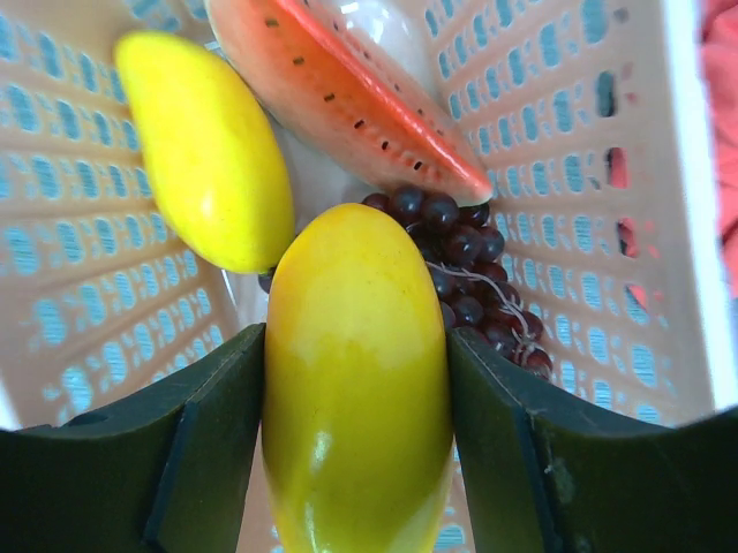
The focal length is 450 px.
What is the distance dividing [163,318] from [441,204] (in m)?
0.137

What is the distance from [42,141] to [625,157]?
0.603 feet

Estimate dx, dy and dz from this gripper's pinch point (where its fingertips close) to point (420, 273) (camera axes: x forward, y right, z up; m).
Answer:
(-0.016, 0.019, 0.020)

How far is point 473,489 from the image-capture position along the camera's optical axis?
0.114 meters

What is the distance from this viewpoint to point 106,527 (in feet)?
0.201

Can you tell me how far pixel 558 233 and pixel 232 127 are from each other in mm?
148

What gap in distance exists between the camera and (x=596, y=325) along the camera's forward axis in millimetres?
168

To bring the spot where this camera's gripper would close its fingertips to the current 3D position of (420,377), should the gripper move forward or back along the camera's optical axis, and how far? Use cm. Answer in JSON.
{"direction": "back", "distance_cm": 3.3}

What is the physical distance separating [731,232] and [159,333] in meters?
0.308

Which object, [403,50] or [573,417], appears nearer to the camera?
[573,417]

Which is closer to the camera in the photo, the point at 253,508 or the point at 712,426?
the point at 712,426

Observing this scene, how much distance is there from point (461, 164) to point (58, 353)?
172 millimetres

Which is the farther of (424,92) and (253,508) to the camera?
(424,92)

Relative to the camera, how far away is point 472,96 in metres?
0.219

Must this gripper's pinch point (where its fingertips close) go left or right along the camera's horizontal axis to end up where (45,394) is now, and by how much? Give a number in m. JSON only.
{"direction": "left", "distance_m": 0.087}

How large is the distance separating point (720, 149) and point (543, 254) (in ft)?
0.431

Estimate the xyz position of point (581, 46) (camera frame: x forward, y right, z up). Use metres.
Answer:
(0.138, 0.067, 0.072)

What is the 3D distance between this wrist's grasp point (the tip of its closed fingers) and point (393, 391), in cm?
4.0

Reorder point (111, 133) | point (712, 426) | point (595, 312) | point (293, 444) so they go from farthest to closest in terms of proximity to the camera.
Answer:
point (111, 133), point (595, 312), point (293, 444), point (712, 426)

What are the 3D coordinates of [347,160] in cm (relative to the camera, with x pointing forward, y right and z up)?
(23.9, -0.8, 6.4)

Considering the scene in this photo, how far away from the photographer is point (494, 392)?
9.5 centimetres

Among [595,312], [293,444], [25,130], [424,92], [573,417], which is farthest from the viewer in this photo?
[424,92]

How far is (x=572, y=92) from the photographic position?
0.148 m

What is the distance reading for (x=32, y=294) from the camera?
0.130m

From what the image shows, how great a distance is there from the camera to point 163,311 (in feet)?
0.664

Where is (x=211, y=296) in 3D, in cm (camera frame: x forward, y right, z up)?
(25.6, -8.5, -0.8)

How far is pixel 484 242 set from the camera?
22.2 centimetres
